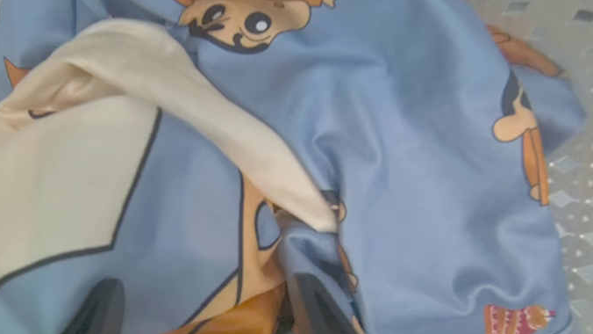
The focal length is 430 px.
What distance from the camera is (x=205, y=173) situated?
10.7 centimetres

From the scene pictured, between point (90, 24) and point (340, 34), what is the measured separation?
0.076 metres

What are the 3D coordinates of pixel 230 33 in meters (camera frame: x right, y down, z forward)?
(-0.021, -0.041, 0.142)

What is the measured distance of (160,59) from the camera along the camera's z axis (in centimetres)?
12.4

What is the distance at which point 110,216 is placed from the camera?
0.088 metres

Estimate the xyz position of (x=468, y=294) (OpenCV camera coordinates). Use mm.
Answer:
(57, 43, 155)

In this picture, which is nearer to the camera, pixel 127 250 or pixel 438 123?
pixel 127 250

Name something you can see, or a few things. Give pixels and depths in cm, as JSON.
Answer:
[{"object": "clothes", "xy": [411, 148], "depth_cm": 14.9}]

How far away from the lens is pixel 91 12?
127 mm

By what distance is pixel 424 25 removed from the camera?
147 mm

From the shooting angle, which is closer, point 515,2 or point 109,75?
point 109,75

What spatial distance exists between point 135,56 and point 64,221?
0.053 metres

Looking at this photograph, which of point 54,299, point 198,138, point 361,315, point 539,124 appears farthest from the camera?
point 539,124

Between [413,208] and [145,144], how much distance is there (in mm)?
89

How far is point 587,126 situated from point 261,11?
11.1 centimetres

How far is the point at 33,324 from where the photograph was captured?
3.34 inches

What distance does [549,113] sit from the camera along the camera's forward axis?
16.0 cm

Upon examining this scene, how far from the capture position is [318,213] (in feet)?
0.441
